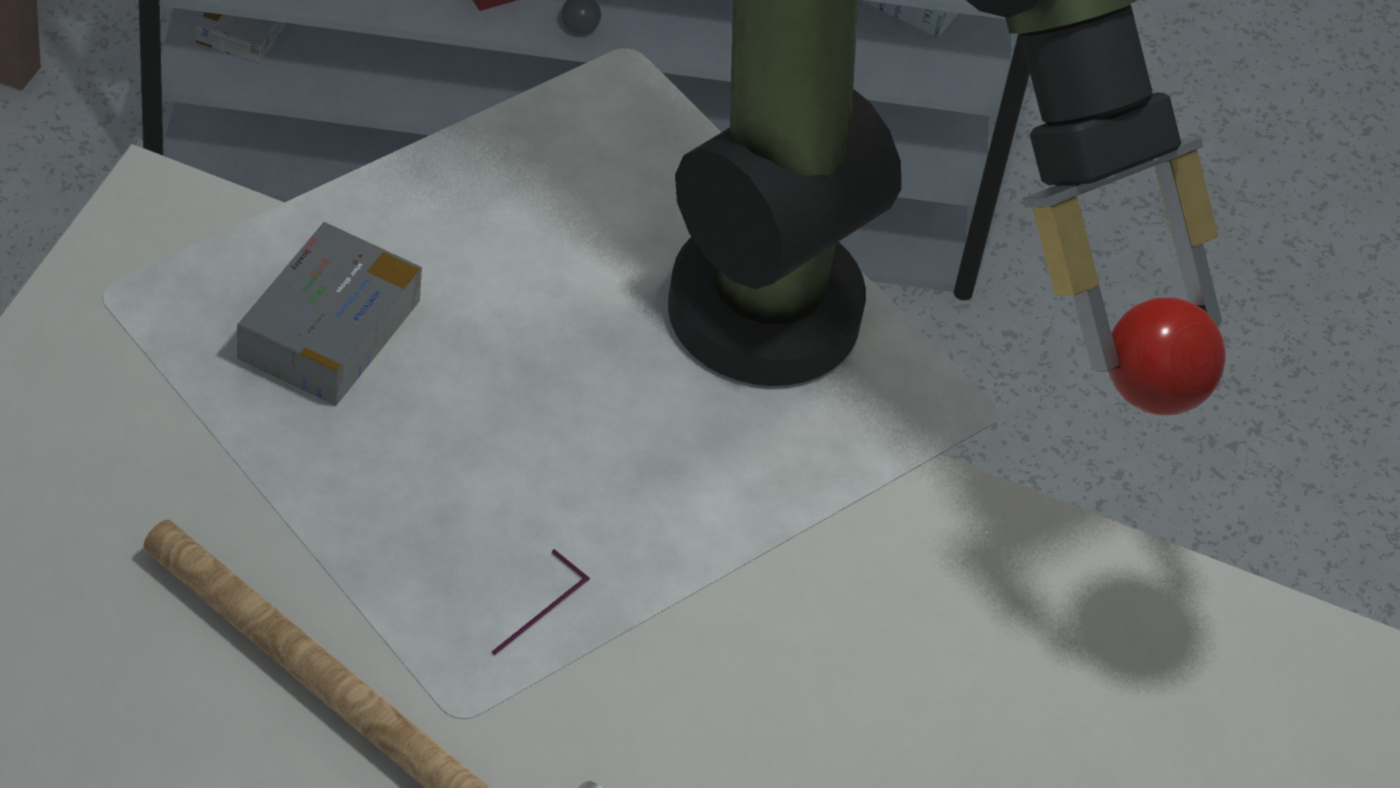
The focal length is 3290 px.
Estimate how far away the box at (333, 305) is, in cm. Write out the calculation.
Physical size ≈ 11.5 cm
Edges: (277, 377), (379, 248)
Size in pixels = sqrt((379 - 277)^2 + (377 - 248)^2) = 164 px
Depth = focal length * physical size / size in pixels = 3290 * 11.5 / 164 = 230.7 cm
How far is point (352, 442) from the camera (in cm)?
214.5
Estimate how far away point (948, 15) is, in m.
3.29
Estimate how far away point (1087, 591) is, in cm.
213.2
